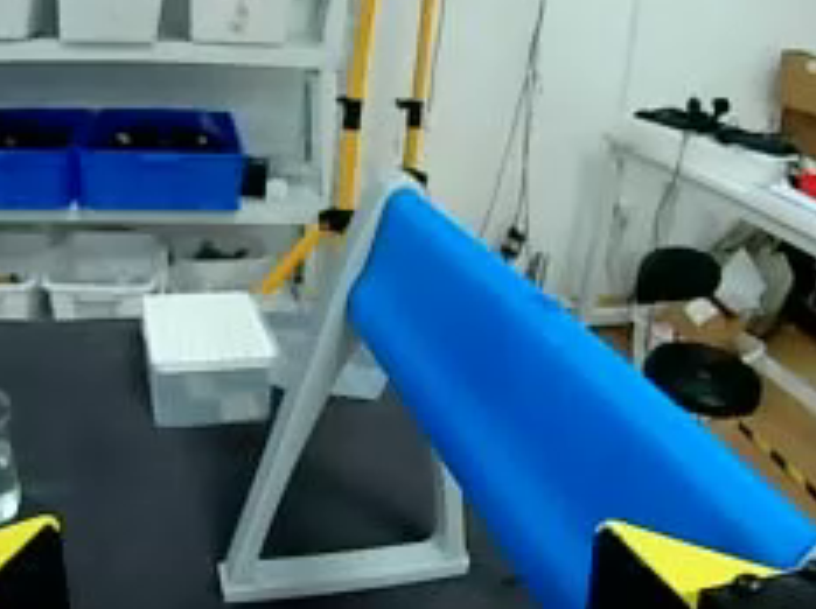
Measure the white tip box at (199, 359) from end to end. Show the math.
Actual span ≈ 10.9 cm
Edges: (147, 363), (279, 354)
Span in pixels = √((279 - 147)² + (363 - 354)²) = 132 px
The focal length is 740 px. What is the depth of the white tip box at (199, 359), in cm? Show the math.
Depth = focal length × actual span / span in pixels = 740 × 10.9 / 132 = 61.1 cm
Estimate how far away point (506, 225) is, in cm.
274.6
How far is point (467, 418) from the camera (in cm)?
24.5
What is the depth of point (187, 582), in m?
0.441
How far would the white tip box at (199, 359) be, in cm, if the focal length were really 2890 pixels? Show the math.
Depth = focal length × actual span / span in pixels = 2890 × 10.9 / 132 = 238.6 cm
